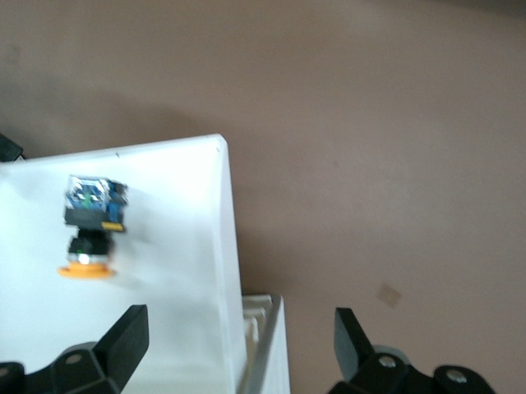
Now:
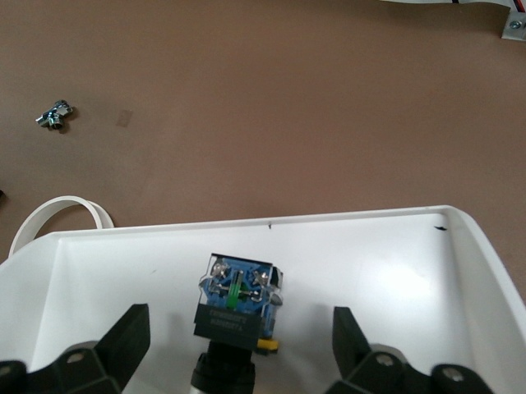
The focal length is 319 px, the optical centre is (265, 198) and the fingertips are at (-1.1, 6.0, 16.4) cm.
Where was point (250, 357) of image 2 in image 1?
[105, 235]
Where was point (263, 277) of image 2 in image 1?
[104, 188]
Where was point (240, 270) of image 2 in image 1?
[89, 185]
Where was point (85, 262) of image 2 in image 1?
out of view
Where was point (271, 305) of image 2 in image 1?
[114, 204]
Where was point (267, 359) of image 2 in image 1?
[122, 235]
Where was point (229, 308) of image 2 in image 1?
[85, 208]
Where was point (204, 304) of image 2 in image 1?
[69, 206]
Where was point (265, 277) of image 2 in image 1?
[106, 188]
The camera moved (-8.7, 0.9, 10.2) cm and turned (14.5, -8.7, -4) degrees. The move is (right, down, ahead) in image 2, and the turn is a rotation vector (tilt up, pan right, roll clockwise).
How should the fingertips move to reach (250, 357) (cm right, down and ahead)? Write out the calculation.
Same point in image 1: (105, 235)
Lens distortion: small
Without the rotation = (105, 235) rotated by (-14.5, 8.7, 4) degrees = (150, 306)
Shift in x = 150 - 250 = -100 px
Pixels from centre = 150 - 265 = -115 px
Depth = (focal length · move right - pixels from centre · move ahead) / shift = (319 · (-8.7) - (-115) · 10.2) / (-100) = (-2775.3 - (-1173)) / (-100) = -1602.3 / (-100) = 16.0 cm
Right of the camera = (x - centre x) · depth / focal length = (250 - 265) · 16.0 / 319 = -0.8 cm
Down from the camera = (y - centre y) · depth / focal length = (357 - 198) · 16.0 / 319 = 8.0 cm
Offset = (right, down, depth) - fingertips = (-0.8, 8.0, 16.0) - (-1.1, 6.0, 16.4) = (0.3, 2.0, -0.4) cm
Between the fingers? no
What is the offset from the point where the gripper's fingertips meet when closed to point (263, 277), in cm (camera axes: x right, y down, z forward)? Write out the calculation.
Same point in image 1: (104, 188)
Lens distortion: small
Without the rotation = (104, 188) rotated by (-14.5, 8.7, 4) degrees = (157, 259)
Shift in x = 157 - 263 = -106 px
Pixels from centre = 157 - 265 = -108 px
Depth = (focal length · move right - pixels from centre · move ahead) / shift = (319 · (-8.7) - (-108) · 10.2) / (-106) = (-2775.3 - (-1101.6)) / (-106) = -1673.7 / (-106) = 15.8 cm
Right of the camera = (x - centre x) · depth / focal length = (263 - 265) · 15.8 / 319 = -0.1 cm
Down from the camera = (y - centre y) · depth / focal length = (277 - 198) · 15.8 / 319 = 3.9 cm
Offset = (right, down, depth) - fingertips = (-0.1, 3.9, 15.8) - (-1.1, 6.0, 16.4) = (1.0, -2.1, -0.6) cm
Between the fingers? no
